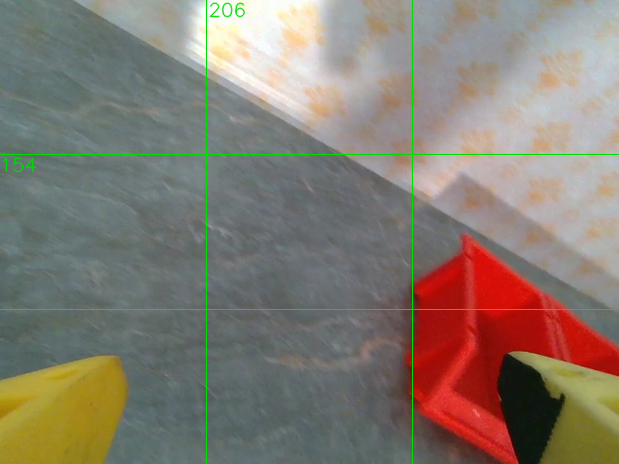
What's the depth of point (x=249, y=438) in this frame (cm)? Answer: 25 cm
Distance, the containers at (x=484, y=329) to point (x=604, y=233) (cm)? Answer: 36 cm
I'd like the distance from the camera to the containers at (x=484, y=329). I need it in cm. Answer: 44 cm
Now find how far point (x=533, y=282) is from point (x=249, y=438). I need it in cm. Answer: 54 cm
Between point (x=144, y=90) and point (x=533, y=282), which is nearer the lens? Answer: Point (x=144, y=90)
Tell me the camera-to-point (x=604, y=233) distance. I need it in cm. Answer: 62 cm
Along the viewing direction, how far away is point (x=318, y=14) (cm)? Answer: 42 cm
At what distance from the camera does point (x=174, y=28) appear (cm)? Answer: 45 cm
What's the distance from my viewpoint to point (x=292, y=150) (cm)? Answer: 46 cm
